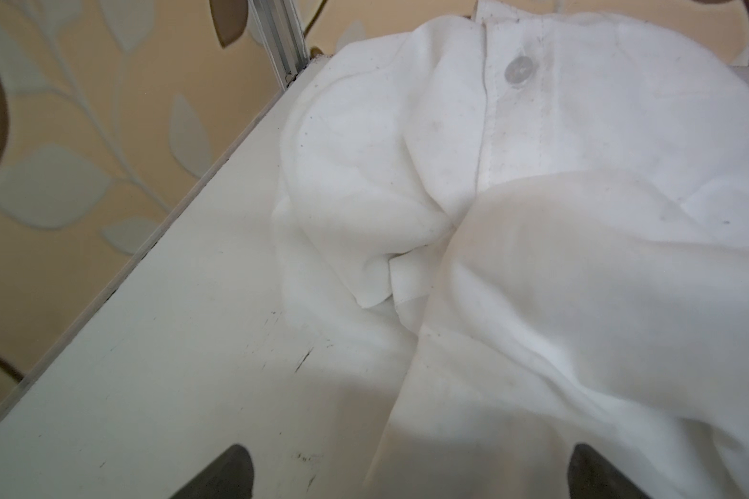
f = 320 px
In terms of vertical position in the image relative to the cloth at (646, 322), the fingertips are further down.
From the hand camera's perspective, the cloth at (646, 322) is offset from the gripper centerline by 0.042 m up.
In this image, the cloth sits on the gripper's right.
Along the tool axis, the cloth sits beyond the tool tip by 0.006 m.
